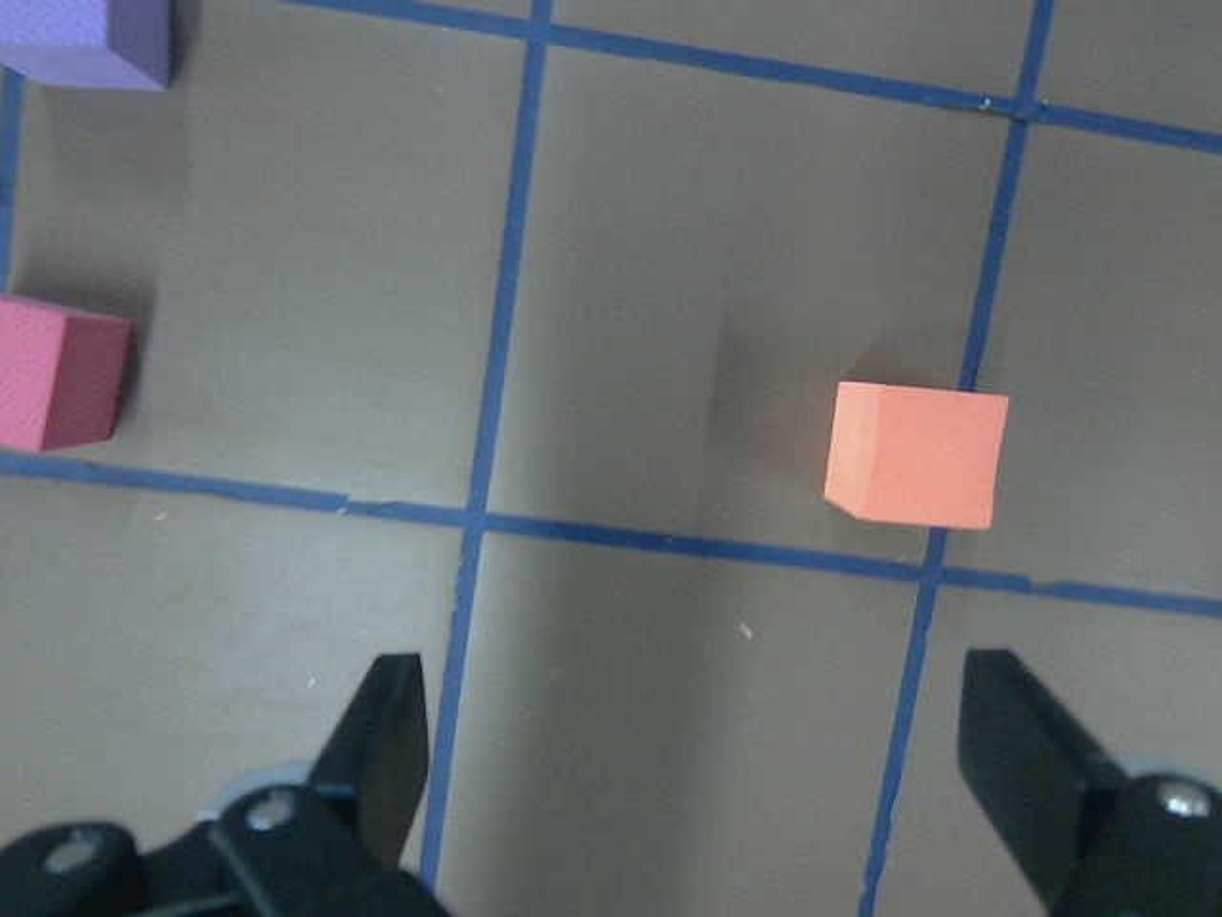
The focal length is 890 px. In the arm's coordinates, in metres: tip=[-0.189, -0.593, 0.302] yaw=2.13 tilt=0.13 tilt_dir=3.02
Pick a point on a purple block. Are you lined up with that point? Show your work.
Purple block: at (62, 42)
Going straight down, the gripper lands at: (613, 473)
Gap right in the image ~ -0.223 m
Gap up in the image ~ 0.189 m
Image right, in the arm's axes = (cos(yaw), sin(yaw)) = (cos(2.13), sin(2.13)) = (-0.531, 0.848)
Image up, in the arm's axes = (-sin(yaw), cos(yaw)) = (-0.848, -0.531)
Move = gap right * image right + gap up * image up = -0.223 * (-0.531, 0.848) + 0.189 * (-0.848, -0.531) = (-0.042, -0.289) m
New position = tip + move = (-0.189, -0.593) + (-0.042, -0.289) = (-0.231, -0.882) m
Length of the move = sqrt((-0.042)**2 + (-0.289)**2) = 0.292 m
Lined up (within 0.02 m)? 0.292 >= 0.02, so no
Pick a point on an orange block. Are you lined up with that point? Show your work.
Orange block: at (913, 449)
Going straight down, the gripper lands at: (613, 473)
Gap right in the image ~ 0.134 m
Gap up in the image ~ 0.014 m
Image right, in the arm's axes = (cos(yaw), sin(yaw)) = (cos(2.13), sin(2.13)) = (-0.531, 0.848)
Image up, in the arm's axes = (-sin(yaw), cos(yaw)) = (-0.848, -0.531)
Move = gap right * image right + gap up * image up = 0.134 * (-0.531, 0.848) + 0.014 * (-0.848, -0.531) = (-0.083, 0.106) m
New position = tip + move = (-0.189, -0.593) + (-0.083, 0.106) = (-0.272, -0.487) m
Length of the move = sqrt((-0.083)**2 + 0.106**2) = 0.135 m
Lined up (within 0.02 m)? 0.135 >= 0.02, so no
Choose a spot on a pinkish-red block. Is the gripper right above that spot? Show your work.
Pinkish-red block: at (62, 354)
Going straight down, the gripper lands at: (613, 473)
Gap right in the image ~ -0.236 m
Gap up in the image ~ 0.064 m
Image right, in the arm's axes = (cos(yaw), sin(yaw)) = (cos(2.13), sin(2.13)) = (-0.531, 0.848)
Image up, in the arm's axes = (-sin(yaw), cos(yaw)) = (-0.848, -0.531)
Move = gap right * image right + gap up * image up = -0.236 * (-0.531, 0.848) + 0.064 * (-0.848, -0.531) = (0.071, -0.234) m
New position = tip + move = (-0.189, -0.593) + (0.071, -0.234) = (-0.118, -0.827) m
Length of the move = sqrt(0.071**2 + (-0.234)**2) = 0.245 m
Lined up (within 0.02 m)? 0.245 >= 0.02, so no
